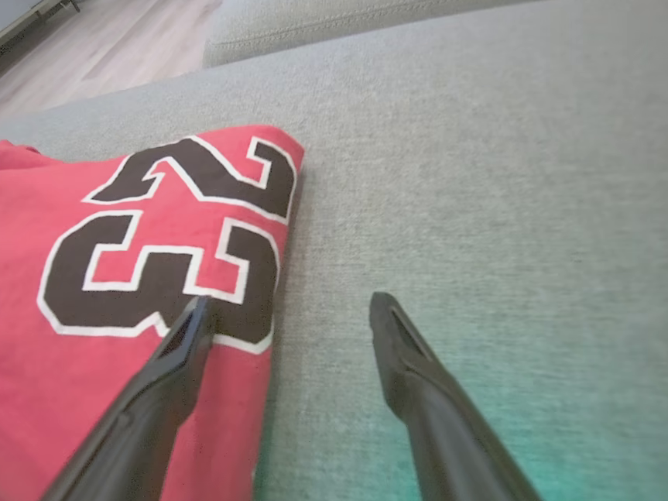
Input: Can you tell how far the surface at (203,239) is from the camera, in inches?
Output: 4.4
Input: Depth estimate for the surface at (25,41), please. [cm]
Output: 218.4
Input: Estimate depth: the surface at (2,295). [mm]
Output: 115
